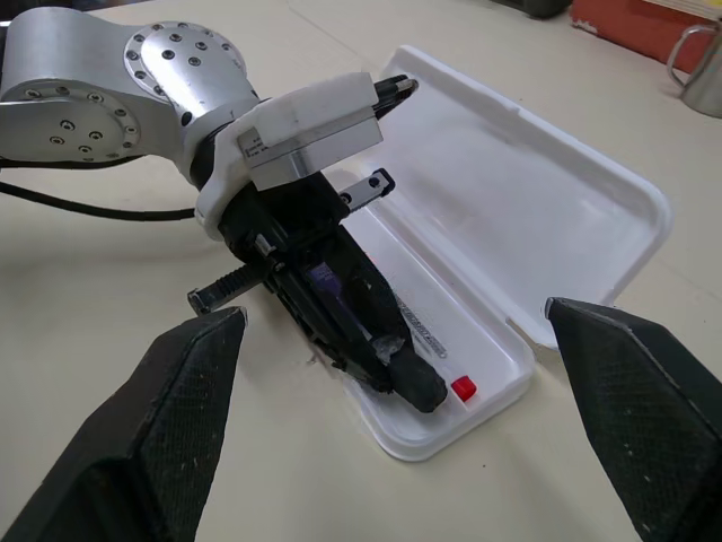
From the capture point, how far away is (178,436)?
0.066m

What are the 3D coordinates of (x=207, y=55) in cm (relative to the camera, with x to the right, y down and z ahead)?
(-7.3, -10.6, 21.7)

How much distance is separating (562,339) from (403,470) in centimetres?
12.5

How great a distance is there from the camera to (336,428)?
0.208 m

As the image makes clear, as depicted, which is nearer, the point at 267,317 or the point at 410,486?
the point at 410,486

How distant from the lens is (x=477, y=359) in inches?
9.14

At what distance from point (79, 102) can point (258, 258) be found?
10.6 cm

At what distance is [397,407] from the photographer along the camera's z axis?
21.3cm

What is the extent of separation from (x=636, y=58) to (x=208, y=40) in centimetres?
53.7

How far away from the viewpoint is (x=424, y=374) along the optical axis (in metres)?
0.191

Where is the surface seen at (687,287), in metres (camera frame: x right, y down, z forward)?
(0.206, 0.010, 0.273)

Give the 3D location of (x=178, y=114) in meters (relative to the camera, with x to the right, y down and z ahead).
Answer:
(-0.082, -0.073, 0.206)

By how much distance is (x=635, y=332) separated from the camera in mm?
74

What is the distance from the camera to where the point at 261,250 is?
0.194 meters

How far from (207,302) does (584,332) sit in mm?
159

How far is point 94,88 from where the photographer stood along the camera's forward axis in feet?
0.635

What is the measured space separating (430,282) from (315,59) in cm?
34.4

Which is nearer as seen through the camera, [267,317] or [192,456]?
[192,456]

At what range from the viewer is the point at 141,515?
0.196 feet

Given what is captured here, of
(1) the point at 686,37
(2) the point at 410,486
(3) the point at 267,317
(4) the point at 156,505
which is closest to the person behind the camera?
(4) the point at 156,505

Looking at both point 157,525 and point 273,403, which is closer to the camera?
point 157,525

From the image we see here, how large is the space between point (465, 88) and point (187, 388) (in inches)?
8.99

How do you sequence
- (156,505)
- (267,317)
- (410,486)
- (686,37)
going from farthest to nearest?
(686,37) > (267,317) > (410,486) > (156,505)
